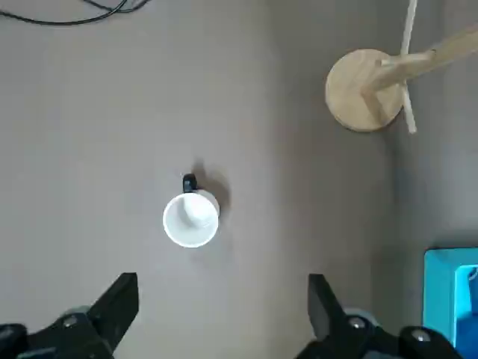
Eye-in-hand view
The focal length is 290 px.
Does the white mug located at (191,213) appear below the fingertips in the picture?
No.
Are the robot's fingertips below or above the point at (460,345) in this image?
Above.
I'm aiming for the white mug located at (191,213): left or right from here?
Left.
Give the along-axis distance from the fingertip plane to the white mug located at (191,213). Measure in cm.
About 42.1 centimeters.
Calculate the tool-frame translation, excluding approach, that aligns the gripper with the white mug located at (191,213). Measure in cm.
9.7 centimeters to the left and 6.3 centimeters down.
